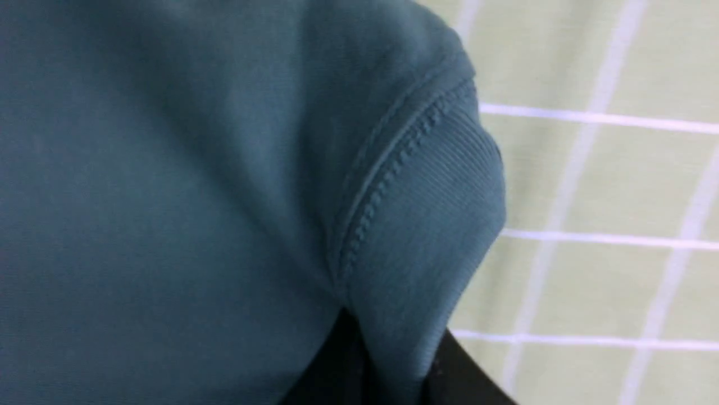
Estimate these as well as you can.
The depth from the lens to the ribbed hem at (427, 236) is nine centimetres.
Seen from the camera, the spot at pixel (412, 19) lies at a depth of twelve centimetres.
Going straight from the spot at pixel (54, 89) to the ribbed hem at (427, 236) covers ten centimetres.
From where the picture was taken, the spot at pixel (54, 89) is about thirteen centimetres away.
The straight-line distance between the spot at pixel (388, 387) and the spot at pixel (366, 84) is six centimetres.
